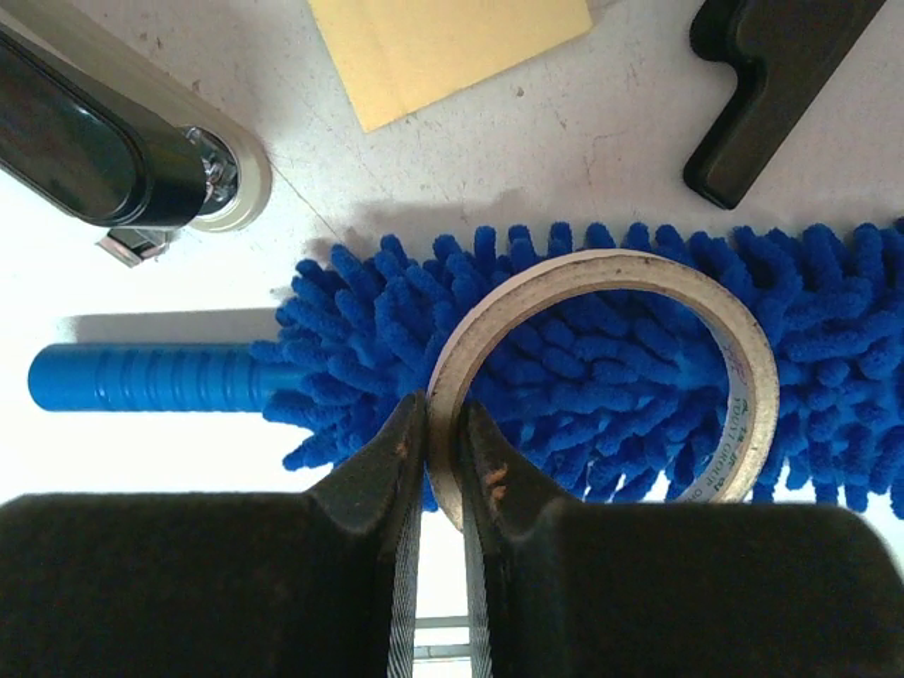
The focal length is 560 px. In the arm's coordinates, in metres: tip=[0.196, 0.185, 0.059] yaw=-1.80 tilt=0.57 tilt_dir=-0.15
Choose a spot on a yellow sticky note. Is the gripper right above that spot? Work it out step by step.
Yellow sticky note: pixel (403, 52)
Where the gripper would land: (444, 410)
Error right in the picture ≈ -0.017 m
Error up in the picture ≈ 0.096 m
Picture right, in the arm's axes = (cos(yaw), sin(yaw)) = (cos(-1.80), sin(-1.80)) = (-0.227, -0.974)
Picture up, in the arm's axes = (-sin(yaw), cos(yaw)) = (0.974, -0.227)
Move = error right × picture right + error up × picture up = -0.017 × (-0.227, -0.974) + 0.096 × (0.974, -0.227) = (0.097, -0.005) m
Target = tip + move = (0.196, 0.185) + (0.097, -0.005) = (0.293, 0.180) m
Length of the move = √(0.097² + (-0.005)²) = 0.097 m
Lined up (within 0.02 m)? 0.097 ≥ 0.02, so no
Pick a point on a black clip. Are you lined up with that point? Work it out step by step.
Black clip: pixel (786, 45)
Where the gripper would land: (444, 410)
Error right in the picture ≈ 0.092 m
Error up in the picture ≈ 0.097 m
Picture right, in the arm's axes = (cos(yaw), sin(yaw)) = (cos(-1.80), sin(-1.80)) = (-0.227, -0.974)
Picture up, in the arm's axes = (-sin(yaw), cos(yaw)) = (0.974, -0.227)
Move = error right × picture right + error up × picture up = 0.092 × (-0.227, -0.974) + 0.097 × (0.974, -0.227) = (0.074, -0.112) m
Target = tip + move = (0.196, 0.185) + (0.074, -0.112) = (0.270, 0.073) m
Length of the move = √(0.074² + (-0.112)²) = 0.134 m
Lined up (within 0.02 m)? 0.134 ≥ 0.02, so no
